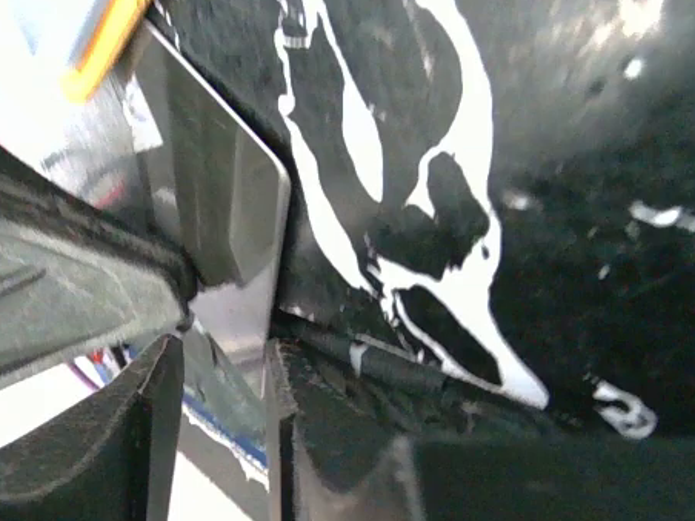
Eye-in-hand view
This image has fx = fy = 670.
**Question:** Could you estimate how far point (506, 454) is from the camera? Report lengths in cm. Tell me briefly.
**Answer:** The camera is 3.5 cm from point (506, 454).

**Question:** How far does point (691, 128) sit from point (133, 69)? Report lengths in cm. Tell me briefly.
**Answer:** Around 10.6 cm, point to point.

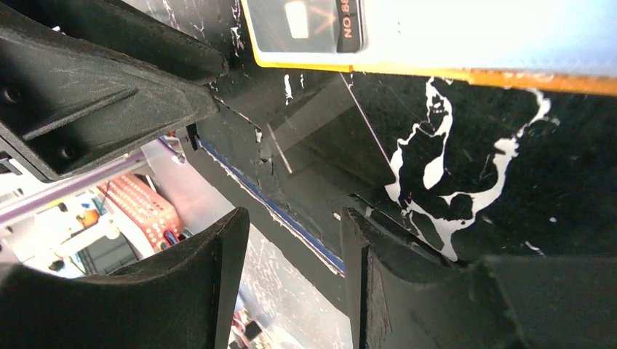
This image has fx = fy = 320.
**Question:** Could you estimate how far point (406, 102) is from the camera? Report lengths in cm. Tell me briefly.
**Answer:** The camera is 10.6 cm from point (406, 102).

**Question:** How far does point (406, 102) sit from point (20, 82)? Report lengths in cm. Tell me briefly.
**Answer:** Around 15.5 cm, point to point.

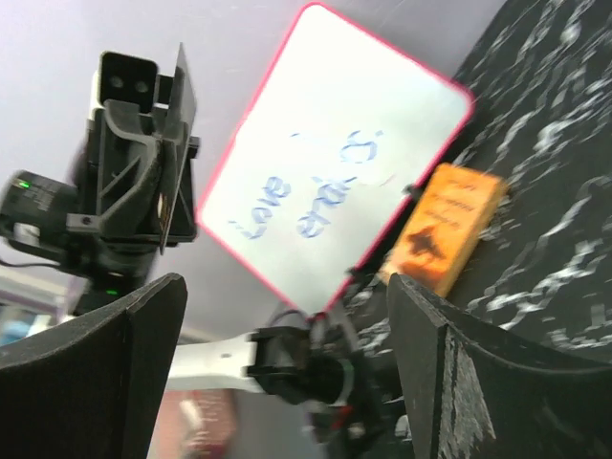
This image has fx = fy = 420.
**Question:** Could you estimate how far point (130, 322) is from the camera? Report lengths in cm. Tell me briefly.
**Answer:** The camera is 10.1 cm from point (130, 322).

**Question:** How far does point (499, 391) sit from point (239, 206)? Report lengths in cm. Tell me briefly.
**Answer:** Around 67.0 cm, point to point.

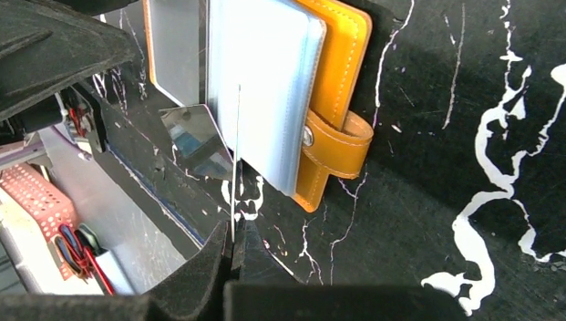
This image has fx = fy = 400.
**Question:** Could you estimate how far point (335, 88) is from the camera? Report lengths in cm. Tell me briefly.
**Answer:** The camera is 16.0 cm from point (335, 88).

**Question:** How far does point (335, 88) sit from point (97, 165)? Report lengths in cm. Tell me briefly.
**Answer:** Around 44.5 cm, point to point.

